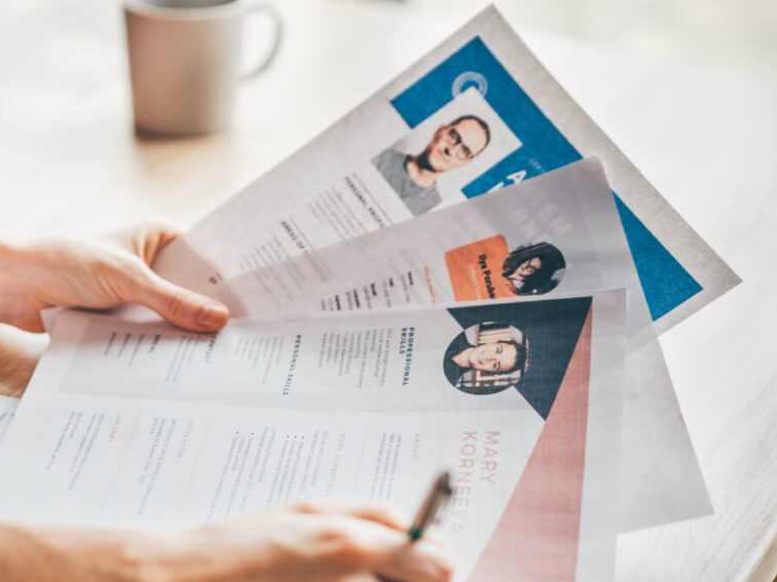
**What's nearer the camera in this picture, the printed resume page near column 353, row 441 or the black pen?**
the black pen

